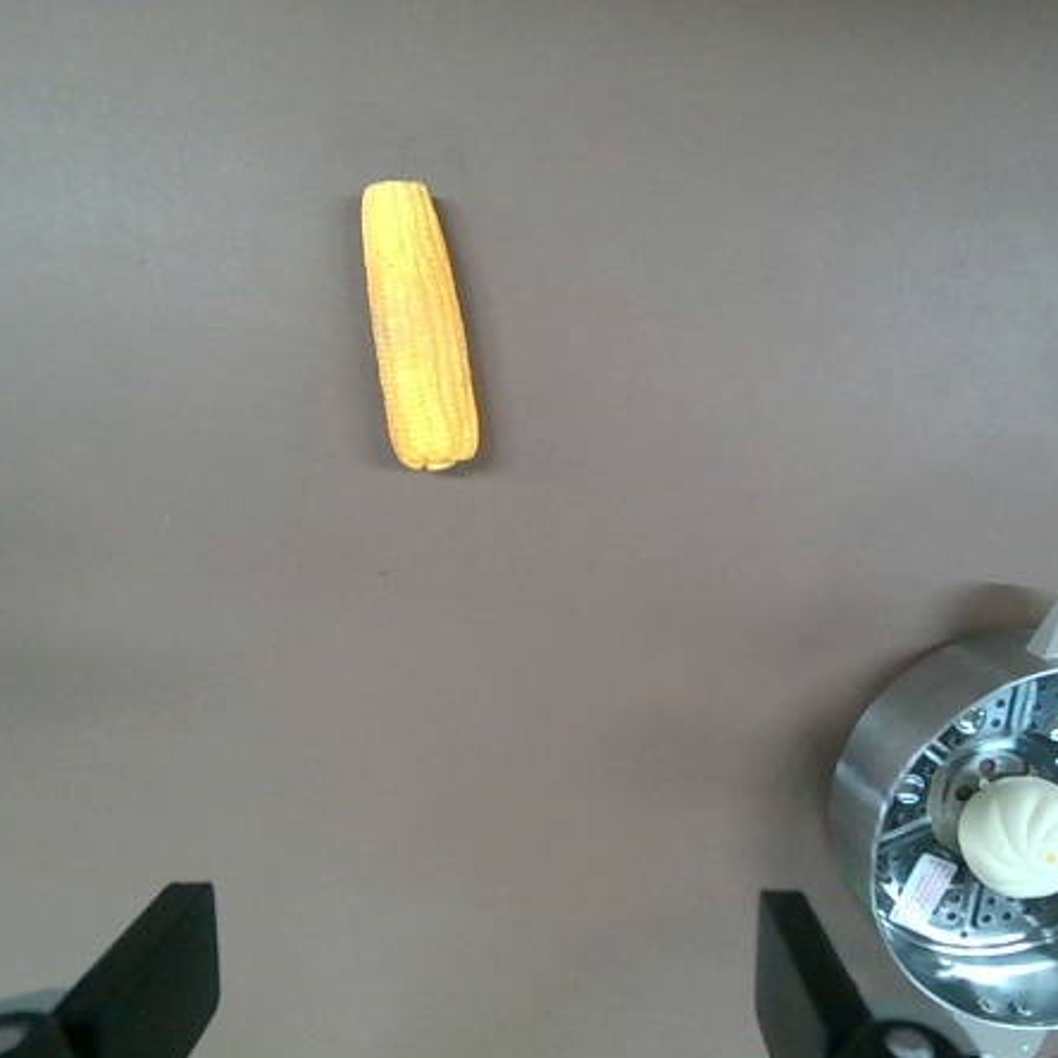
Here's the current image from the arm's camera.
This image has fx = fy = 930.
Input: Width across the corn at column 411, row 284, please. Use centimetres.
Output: About 4.7 cm across.
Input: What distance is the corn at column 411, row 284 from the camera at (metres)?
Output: 0.487 m, roughly.
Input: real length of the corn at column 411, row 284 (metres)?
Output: About 0.153 m.
